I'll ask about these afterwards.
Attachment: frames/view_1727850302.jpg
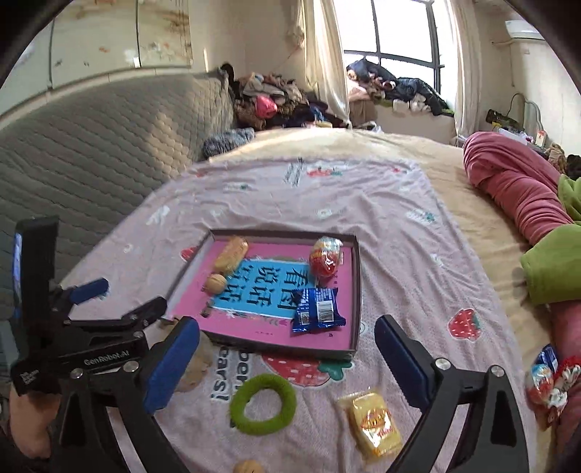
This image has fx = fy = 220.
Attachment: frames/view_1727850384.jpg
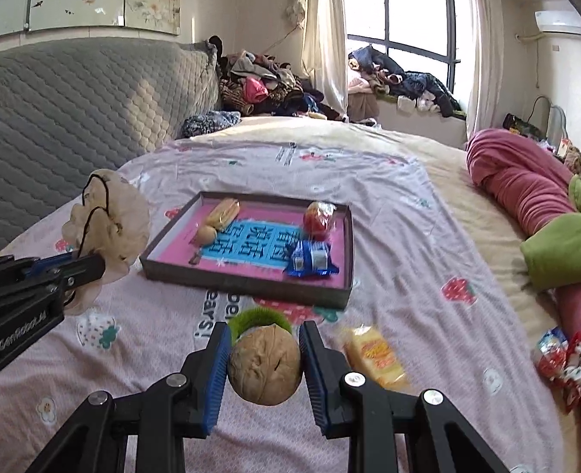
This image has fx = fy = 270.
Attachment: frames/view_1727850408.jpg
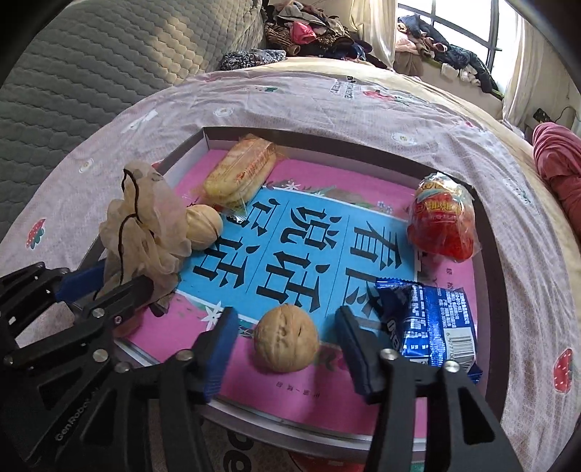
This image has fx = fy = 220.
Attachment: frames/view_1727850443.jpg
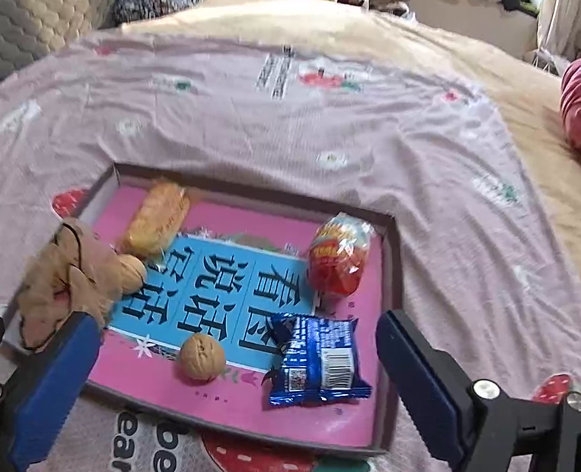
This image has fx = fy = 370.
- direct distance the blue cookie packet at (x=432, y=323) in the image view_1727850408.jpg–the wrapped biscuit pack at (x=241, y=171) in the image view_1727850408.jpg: 17.0 cm
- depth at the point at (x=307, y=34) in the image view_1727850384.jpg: 204.0 cm
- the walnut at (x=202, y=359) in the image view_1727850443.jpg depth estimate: 23.6 cm
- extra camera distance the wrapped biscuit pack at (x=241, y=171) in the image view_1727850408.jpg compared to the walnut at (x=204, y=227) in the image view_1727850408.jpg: 2.8 cm
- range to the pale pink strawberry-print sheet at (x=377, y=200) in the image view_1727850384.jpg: 56.9 cm
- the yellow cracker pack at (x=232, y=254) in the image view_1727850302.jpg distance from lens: 39.6 cm
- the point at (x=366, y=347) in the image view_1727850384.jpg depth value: 24.1 cm
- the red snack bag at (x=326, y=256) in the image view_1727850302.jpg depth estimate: 34.0 cm
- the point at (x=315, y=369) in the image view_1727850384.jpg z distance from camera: 8.1 cm
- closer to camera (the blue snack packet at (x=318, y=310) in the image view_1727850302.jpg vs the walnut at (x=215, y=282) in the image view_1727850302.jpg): the blue snack packet
